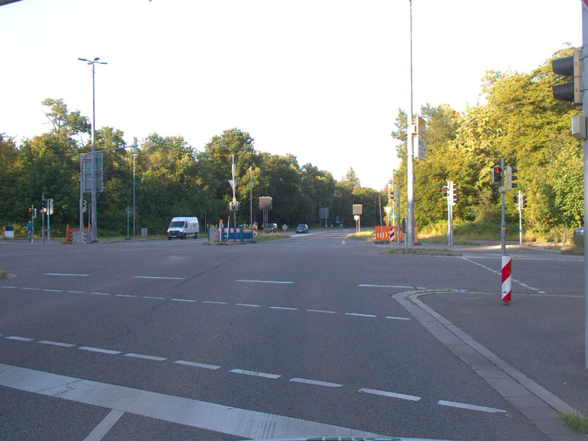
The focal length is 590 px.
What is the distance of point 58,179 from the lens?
217 ft

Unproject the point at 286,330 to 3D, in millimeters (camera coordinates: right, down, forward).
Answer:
(-93, 1411, 8031)

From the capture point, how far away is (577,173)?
40.6 meters

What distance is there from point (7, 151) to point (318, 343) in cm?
6968

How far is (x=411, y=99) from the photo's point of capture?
33800 mm

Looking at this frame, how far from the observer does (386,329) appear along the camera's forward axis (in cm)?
814

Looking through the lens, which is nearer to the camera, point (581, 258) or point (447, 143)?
point (581, 258)

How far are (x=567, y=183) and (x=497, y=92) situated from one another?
26201mm

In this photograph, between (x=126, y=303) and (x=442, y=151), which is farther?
(x=442, y=151)

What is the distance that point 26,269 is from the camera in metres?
18.8

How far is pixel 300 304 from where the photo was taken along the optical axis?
1035 centimetres

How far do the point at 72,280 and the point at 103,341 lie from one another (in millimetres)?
8286

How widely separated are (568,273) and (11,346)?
1261 centimetres

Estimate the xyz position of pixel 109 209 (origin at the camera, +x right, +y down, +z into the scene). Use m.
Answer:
(-24.25, -1.36, 79.55)

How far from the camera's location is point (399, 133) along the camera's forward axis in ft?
258

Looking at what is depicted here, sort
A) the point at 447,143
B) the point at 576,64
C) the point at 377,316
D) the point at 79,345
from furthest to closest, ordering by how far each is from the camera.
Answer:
the point at 447,143
the point at 377,316
the point at 79,345
the point at 576,64

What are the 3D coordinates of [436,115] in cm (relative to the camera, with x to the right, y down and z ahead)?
(1858, -1314, 7671)

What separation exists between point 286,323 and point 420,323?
1949 millimetres

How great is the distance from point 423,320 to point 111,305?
5.51m

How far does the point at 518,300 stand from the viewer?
10628 mm

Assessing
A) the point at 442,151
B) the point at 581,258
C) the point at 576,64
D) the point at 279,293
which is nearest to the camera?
the point at 576,64

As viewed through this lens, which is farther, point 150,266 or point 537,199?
point 537,199

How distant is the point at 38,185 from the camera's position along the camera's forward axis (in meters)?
65.7
